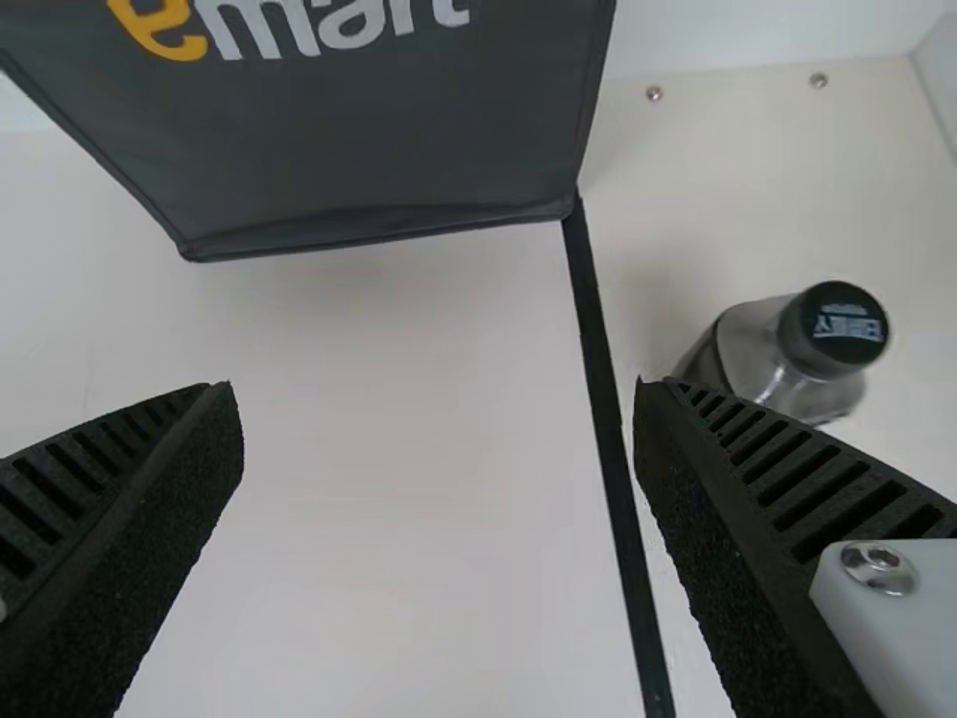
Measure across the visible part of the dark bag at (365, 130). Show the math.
Actual size ≈ 29.4 cm
Opposite edges: (65, 130), (588, 130)
Size in pixels = 588 - 65 = 523 px
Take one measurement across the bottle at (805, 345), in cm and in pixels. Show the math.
Actual size ≈ 7.0 cm
Opposite edges: (721, 316), (865, 366)
Size in pixels = sqrt((865 - 721)^2 + (366 - 316)^2) = 152 px
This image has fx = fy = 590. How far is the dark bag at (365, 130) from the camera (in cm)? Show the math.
Distance from the camera = focal length * actual size / size in pixels = 590 * 29.4 / 523 = 33.2 cm
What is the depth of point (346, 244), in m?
0.435
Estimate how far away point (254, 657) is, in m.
0.350
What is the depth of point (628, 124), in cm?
47.6
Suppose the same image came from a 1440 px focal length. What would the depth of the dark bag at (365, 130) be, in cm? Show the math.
Distance from the camera = focal length * actual size / size in pixels = 1440 * 29.4 / 523 = 80.9 cm
